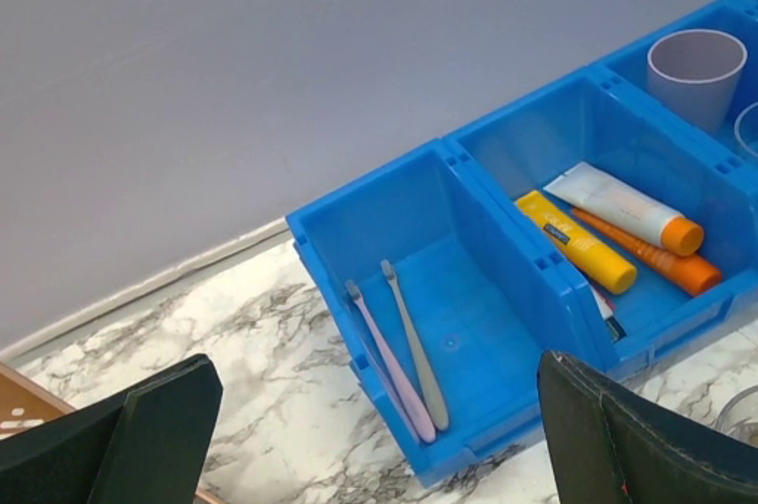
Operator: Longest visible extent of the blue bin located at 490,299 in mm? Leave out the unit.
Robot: 248
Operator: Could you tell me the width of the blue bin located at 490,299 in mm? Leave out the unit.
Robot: 157
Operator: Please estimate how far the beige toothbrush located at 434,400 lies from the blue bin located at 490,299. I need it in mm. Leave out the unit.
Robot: 111
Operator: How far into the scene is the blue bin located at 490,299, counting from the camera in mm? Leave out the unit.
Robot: 525
